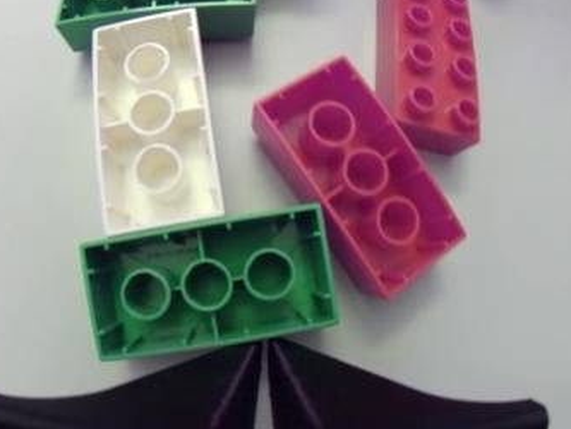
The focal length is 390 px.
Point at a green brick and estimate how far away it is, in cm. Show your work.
Location: (216, 282)
Edges: (199, 221), (219, 345)
Apparent span = √((219 - 199)² + (345 - 221)²) = 126 px
Actual span ≈ 3.4 cm
Depth = focal length × actual span / apparent span = 390 × 3.4 / 126 = 10.5 cm
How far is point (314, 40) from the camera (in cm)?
12.3
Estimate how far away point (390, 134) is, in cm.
10.1
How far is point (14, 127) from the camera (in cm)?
11.5
